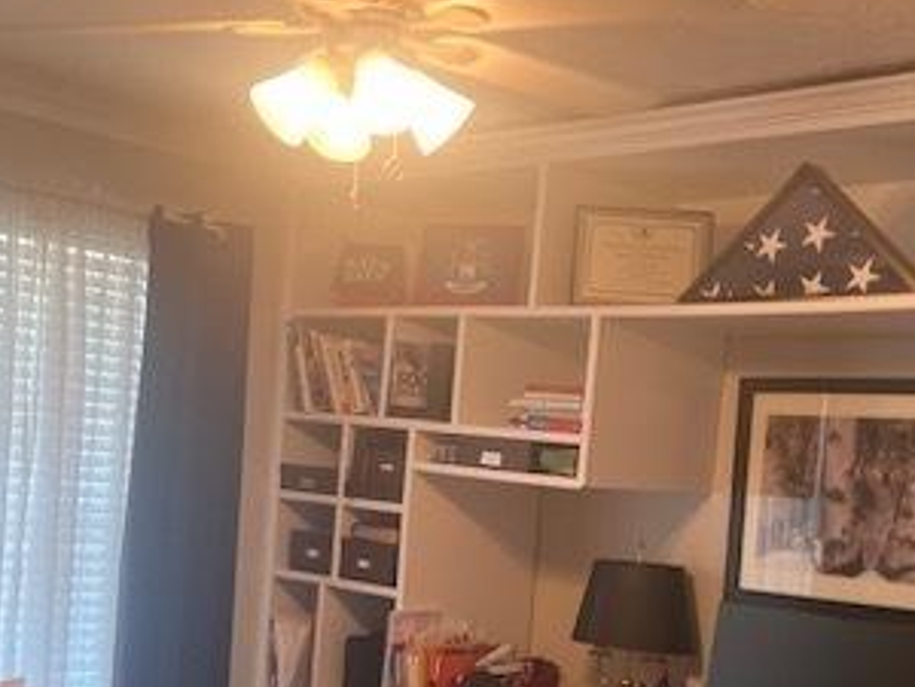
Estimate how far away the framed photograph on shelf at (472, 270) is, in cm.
408.2
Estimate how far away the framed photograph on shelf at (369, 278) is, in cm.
432.8
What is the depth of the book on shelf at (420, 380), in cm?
418.8
